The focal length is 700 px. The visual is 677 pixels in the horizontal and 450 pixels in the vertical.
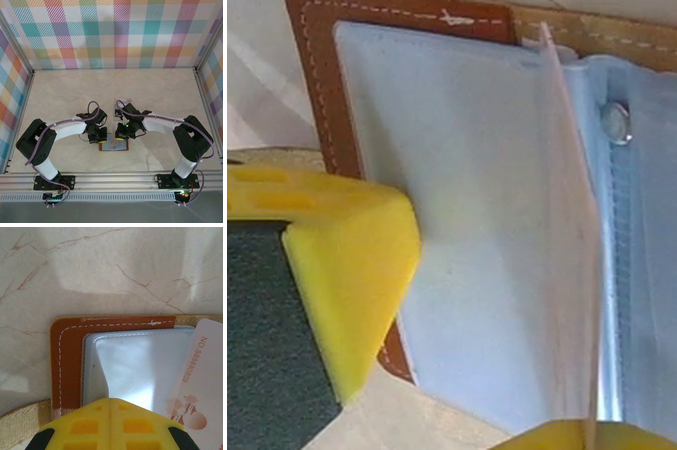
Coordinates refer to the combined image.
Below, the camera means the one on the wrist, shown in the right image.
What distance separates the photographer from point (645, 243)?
0.102 m

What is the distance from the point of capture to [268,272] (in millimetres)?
115

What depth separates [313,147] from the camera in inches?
7.05

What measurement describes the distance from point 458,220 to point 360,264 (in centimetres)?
2.1

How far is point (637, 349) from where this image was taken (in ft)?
0.375

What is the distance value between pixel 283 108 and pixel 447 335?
69 mm

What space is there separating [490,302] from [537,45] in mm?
54

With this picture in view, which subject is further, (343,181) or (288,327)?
(343,181)

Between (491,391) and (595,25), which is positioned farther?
(491,391)

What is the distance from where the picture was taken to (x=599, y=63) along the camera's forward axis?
0.100 metres

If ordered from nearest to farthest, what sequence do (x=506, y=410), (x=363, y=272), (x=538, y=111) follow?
(x=538, y=111), (x=363, y=272), (x=506, y=410)

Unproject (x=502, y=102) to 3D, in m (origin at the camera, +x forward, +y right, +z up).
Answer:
(0.113, 0.008, 0.020)

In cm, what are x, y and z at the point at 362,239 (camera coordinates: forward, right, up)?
(12.9, -1.5, -0.3)

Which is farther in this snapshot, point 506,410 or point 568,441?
point 506,410

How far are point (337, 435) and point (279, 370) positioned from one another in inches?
6.06

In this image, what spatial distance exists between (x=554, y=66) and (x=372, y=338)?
2.35 inches

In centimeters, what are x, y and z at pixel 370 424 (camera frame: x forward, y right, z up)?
(24.0, -2.5, -6.5)

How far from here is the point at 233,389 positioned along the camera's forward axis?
118 mm

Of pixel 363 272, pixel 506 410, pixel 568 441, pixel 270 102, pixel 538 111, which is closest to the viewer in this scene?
pixel 568 441

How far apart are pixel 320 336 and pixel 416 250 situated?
33 millimetres

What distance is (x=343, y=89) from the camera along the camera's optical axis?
0.149 m

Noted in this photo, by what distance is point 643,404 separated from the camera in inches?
4.72

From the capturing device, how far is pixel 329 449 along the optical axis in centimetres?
27.9
